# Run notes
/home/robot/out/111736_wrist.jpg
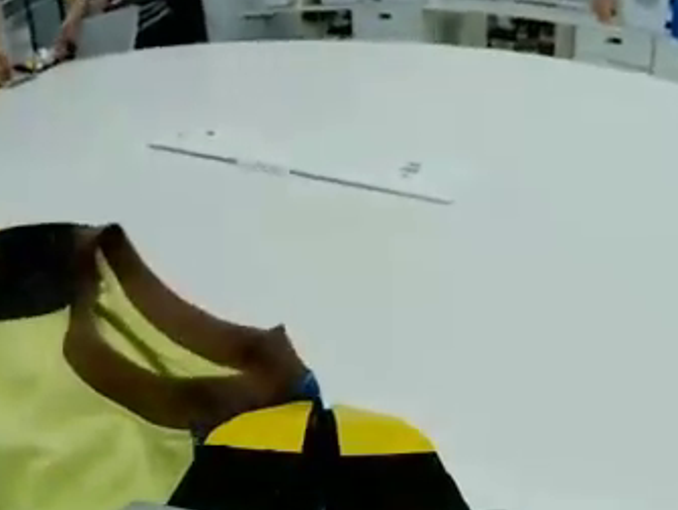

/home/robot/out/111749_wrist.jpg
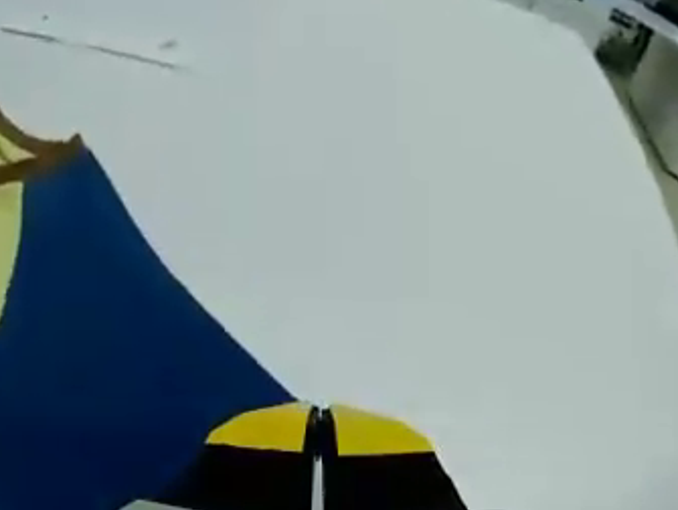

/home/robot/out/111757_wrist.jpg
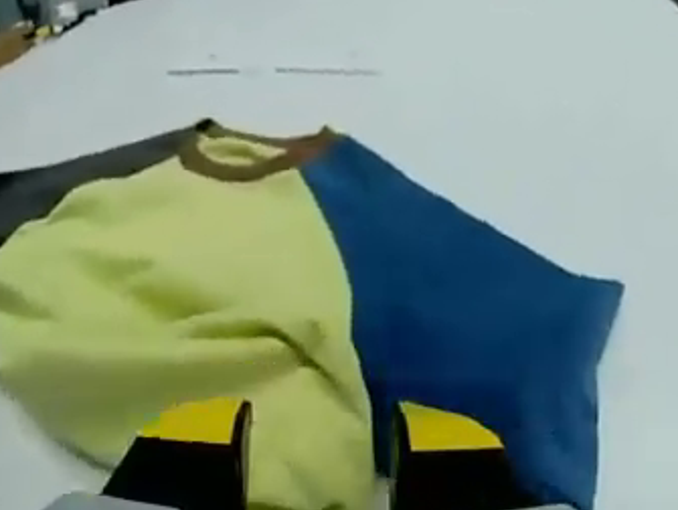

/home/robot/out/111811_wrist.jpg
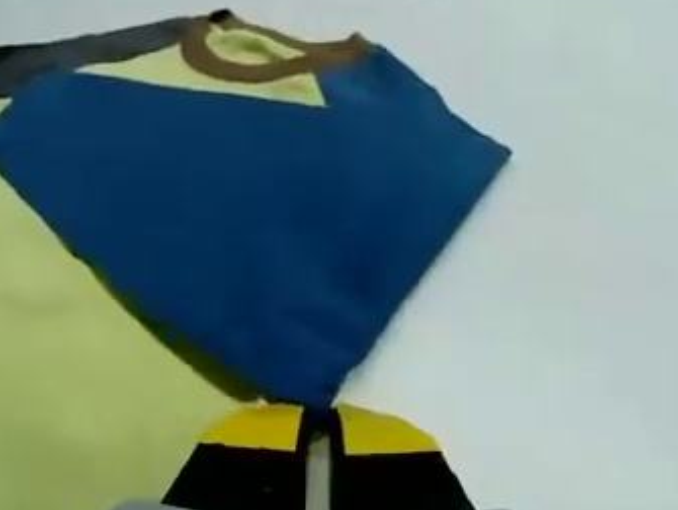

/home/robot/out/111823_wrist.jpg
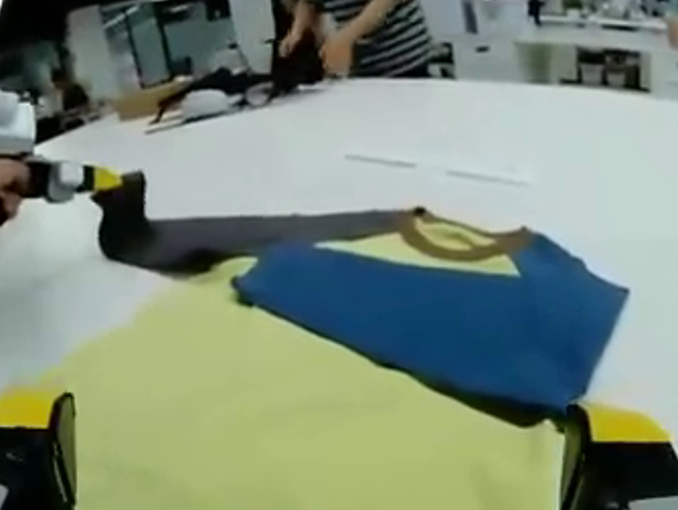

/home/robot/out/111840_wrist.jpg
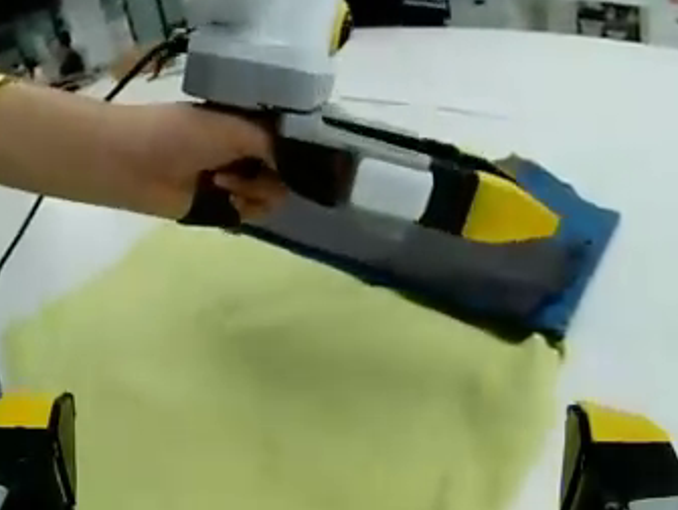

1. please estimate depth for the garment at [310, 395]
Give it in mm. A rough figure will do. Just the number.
223
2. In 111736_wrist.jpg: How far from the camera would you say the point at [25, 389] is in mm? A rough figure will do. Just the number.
134
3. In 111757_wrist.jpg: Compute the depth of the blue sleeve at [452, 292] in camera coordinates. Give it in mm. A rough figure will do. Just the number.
200
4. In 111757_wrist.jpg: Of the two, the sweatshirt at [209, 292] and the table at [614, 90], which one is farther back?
table
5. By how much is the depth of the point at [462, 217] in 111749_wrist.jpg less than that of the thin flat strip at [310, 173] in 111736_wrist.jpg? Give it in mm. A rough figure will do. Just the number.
62
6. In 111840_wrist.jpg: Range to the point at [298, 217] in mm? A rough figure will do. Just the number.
357
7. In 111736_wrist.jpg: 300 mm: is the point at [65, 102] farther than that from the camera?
Yep
